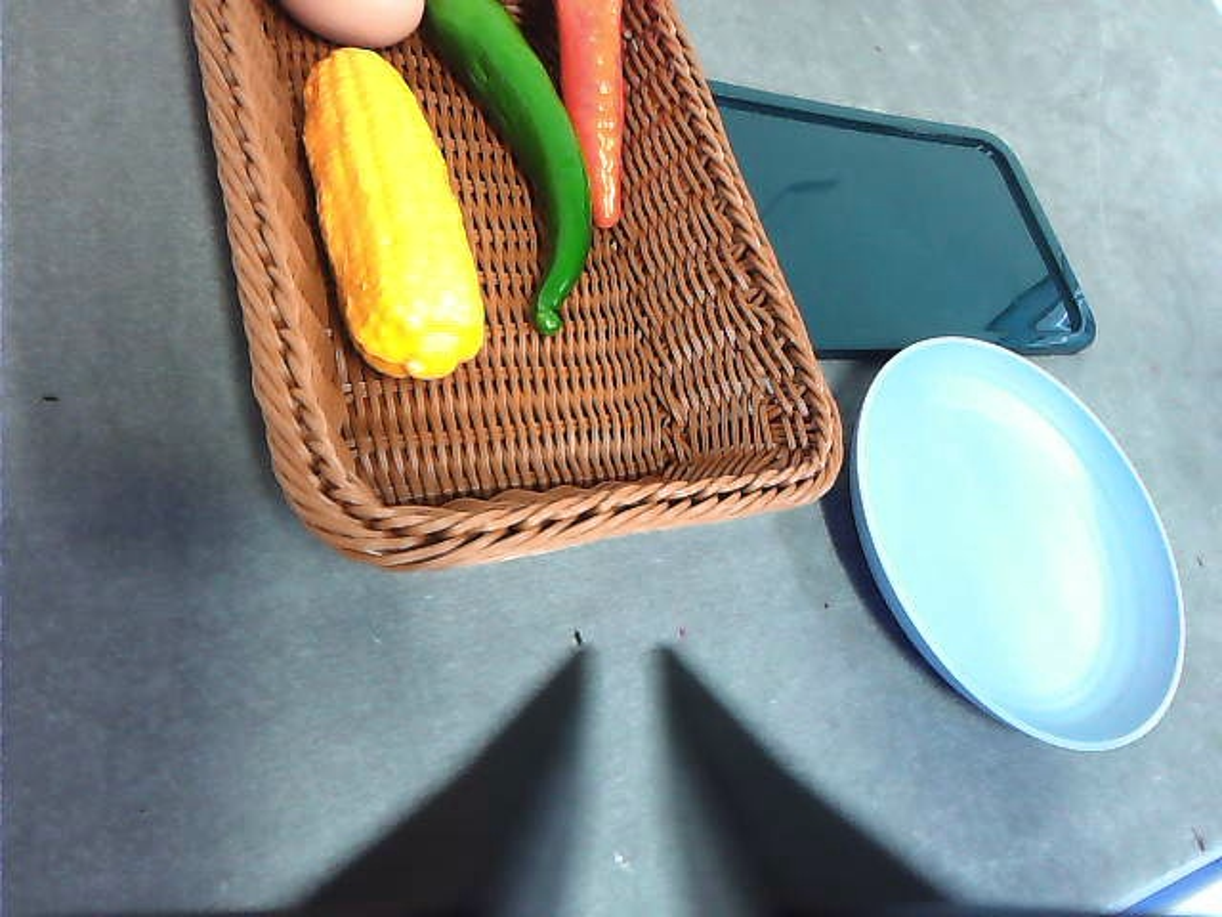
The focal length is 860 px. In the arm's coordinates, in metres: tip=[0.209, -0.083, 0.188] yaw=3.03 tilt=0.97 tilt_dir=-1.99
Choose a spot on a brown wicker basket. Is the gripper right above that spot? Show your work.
Brown wicker basket: pixel (575, 518)
Going straight down, the gripper lands at: (394, 841)
Error right in the picture ≈ 0.031 m
Error up in the picture ≈ 0.084 m
Picture right, in the arm's axes = (cos(yaw), sin(yaw)) = (cos(3.03), sin(3.03)) = (-0.994, 0.111)
Picture up, in the arm's axes = (-sin(yaw), cos(yaw)) = (-0.111, -0.994)
Move = error right * picture right + error up * picture up = 0.031 * (-0.994, 0.111) + 0.084 * (-0.111, -0.994) = (-0.040, -0.080) m
Goal = tip + move = (0.209, -0.083) + (-0.040, -0.080) = (0.169, -0.163) m
Distance to move = sqrt((-0.040)^2 + (-0.080)^2) = 0.089 m
Lined up (within 0.02 m)? 0.089 >= 0.02, so no
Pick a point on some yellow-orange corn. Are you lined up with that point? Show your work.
Yellow-orange corn: pixel (392, 213)
Going straight down, the gripper lands at: (394, 841)
Error right in the picture ≈ -0.038 m
Error up in the picture ≈ 0.173 m
Picture right, in the arm's axes = (cos(yaw), sin(yaw)) = (cos(3.03), sin(3.03)) = (-0.994, 0.111)
Picture up, in the arm's axes = (-sin(yaw), cos(yaw)) = (-0.111, -0.994)
Move = error right * picture right + error up * picture up = -0.038 * (-0.994, 0.111) + 0.173 * (-0.111, -0.994) = (0.019, -0.176) m
Goal = tip + move = (0.209, -0.083) + (0.019, -0.176) = (0.228, -0.259) m
Distance to move = sqrt(0.019^2 + (-0.176)^2) = 0.177 m
Lined up (within 0.02 m)? 0.177 >= 0.02, so no
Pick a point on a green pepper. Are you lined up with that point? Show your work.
Green pepper: pixel (518, 115)
Going straight down, the gripper lands at: (394, 841)
Error right in the picture ≈ 0.003 m
Error up in the picture ≈ 0.266 m
Picture right, in the arm's axes = (cos(yaw), sin(yaw)) = (cos(3.03), sin(3.03)) = (-0.994, 0.111)
Picture up, in the arm's axes = (-sin(yaw), cos(yaw)) = (-0.111, -0.994)
Move = error right * picture right + error up * picture up = 0.003 * (-0.994, 0.111) + 0.266 * (-0.111, -0.994) = (-0.033, -0.264) m
Goal = tip + move = (0.209, -0.083) + (-0.033, -0.264) = (0.176, -0.347) m
Distance to move = sqrt((-0.033)^2 + (-0.264)^2) = 0.266 m
Lined up (within 0.02 m)? 0.266 >= 0.02, so no
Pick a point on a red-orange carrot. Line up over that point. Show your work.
Red-orange carrot: pixel (594, 98)
Going straight down, the gripper lands at: (394, 841)
Error right in the picture ≈ 0.032 m
Error up in the picture ≈ 0.279 m
Picture right, in the arm's axes = (cos(yaw), sin(yaw)) = (cos(3.03), sin(3.03)) = (-0.994, 0.111)
Picture up, in the arm's axes = (-sin(yaw), cos(yaw)) = (-0.111, -0.994)
Move = error right * picture right + error up * picture up = 0.032 * (-0.994, 0.111) + 0.279 * (-0.111, -0.994) = (-0.063, -0.274) m
Goal = tip + move = (0.209, -0.083) + (-0.063, -0.274) = (0.146, -0.357) m
Distance to move = sqrt((-0.063)^2 + (-0.274)^2) = 0.281 m
Lined up to begin with (within 0.02 m)? 0.281 >= 0.02, so no
